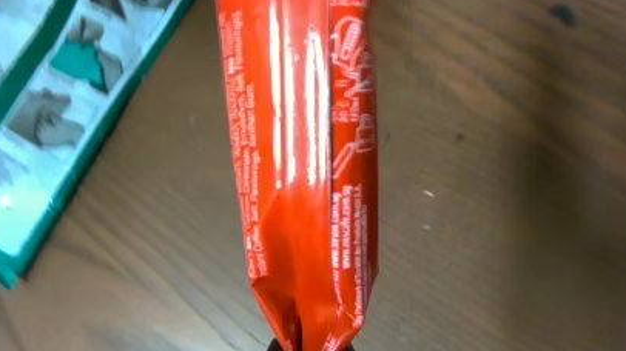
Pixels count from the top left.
The picture puts the surface at 275,190 at a depth of 7.8 cm.
Relative to the camera, the surface at 454,159 sits at a depth of 26.8 cm.
In this photo, of the surface at 492,310 and the surface at 42,82, the more distant one is the surface at 42,82.
